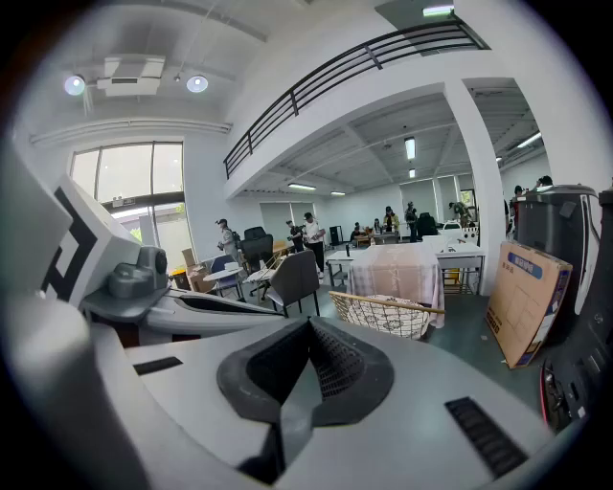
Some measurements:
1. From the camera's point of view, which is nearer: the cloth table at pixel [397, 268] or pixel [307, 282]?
the cloth table at pixel [397, 268]
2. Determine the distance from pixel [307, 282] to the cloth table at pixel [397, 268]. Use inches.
26.8 inches
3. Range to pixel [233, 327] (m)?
0.072 metres
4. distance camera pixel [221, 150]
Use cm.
357.7 centimetres
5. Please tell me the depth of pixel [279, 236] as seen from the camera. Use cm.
521.5 centimetres
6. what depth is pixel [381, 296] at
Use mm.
825 millimetres
